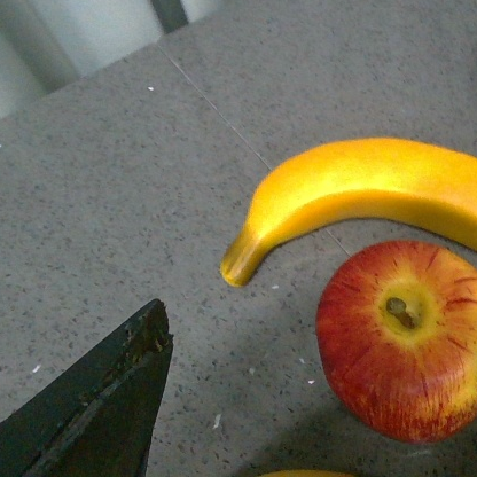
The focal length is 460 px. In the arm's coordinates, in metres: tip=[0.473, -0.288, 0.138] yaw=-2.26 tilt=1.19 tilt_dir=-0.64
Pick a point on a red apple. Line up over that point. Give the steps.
Red apple: pixel (412, 337)
Spot straight below the gripper: (354, 382)
Error right in the image ~ 0.019 m
Error up in the image ~ 0.013 m
Image right, in the arm's axes = (cos(yaw), sin(yaw)) = (cos(-2.26), sin(-2.26)) = (-0.636, -0.772)
Image up, in the arm's axes = (-sin(yaw), cos(yaw)) = (0.772, -0.636)
Move = error right * image right + error up * image up = 0.019 * (-0.636, -0.772) + 0.013 * (0.772, -0.636) = (-0.002, -0.023) m
New position = tip + move = (0.473, -0.288) + (-0.002, -0.023) = (0.471, -0.311) m
Length of the move = sqrt((-0.002)**2 + (-0.023)**2) = 0.023 m
Lined up to begin with (within 0.02 m)? 0.023 >= 0.02, so no
